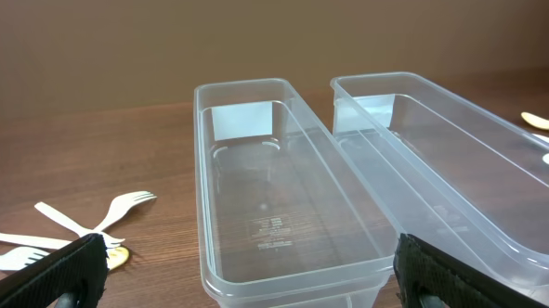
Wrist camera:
- How far sideways, vertically and forward or back is the white fork at (21, 256) from the tool tip?
A. left by 0.223 metres; down by 0.155 metres; forward by 0.139 metres B. right by 0.223 metres; up by 0.155 metres; forward by 0.139 metres C. right by 0.223 metres; down by 0.155 metres; forward by 0.139 metres D. left by 0.223 metres; up by 0.155 metres; forward by 0.139 metres
- A
